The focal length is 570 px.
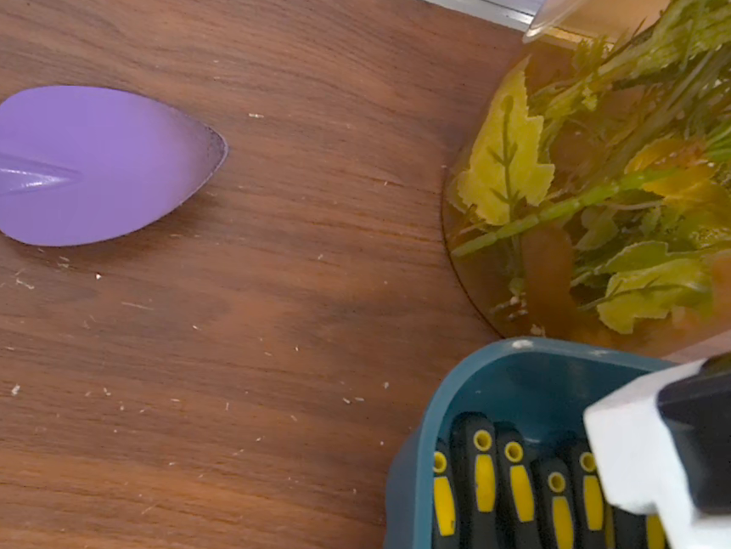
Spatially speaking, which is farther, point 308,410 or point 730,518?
point 308,410

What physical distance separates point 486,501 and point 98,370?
170 millimetres

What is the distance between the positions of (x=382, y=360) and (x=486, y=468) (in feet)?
0.22

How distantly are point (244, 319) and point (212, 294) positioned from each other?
0.059ft

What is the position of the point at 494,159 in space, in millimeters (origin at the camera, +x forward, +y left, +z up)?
(281, -56, 44)

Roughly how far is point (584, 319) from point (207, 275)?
0.17 metres

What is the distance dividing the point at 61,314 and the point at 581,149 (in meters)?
0.22

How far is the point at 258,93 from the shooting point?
32.0cm

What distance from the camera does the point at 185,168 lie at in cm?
26.2

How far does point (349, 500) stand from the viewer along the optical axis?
23.4cm

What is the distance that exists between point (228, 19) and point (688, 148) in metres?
0.24

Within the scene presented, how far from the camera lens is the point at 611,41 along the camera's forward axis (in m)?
0.22

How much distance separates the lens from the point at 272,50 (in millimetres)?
338

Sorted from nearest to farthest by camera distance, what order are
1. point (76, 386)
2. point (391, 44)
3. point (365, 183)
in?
point (76, 386)
point (365, 183)
point (391, 44)

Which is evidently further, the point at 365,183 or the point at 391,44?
the point at 391,44

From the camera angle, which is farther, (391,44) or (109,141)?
(391,44)

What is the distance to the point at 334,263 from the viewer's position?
287 millimetres

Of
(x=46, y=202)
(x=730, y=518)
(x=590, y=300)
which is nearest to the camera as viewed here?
(x=730, y=518)

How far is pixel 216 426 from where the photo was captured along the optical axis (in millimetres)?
230

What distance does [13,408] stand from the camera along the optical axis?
207 mm

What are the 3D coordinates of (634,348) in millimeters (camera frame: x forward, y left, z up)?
(279, -123, -35)

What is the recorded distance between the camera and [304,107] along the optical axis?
0.33 meters

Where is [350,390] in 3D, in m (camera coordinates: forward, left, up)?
(0.258, 0.008, -0.051)
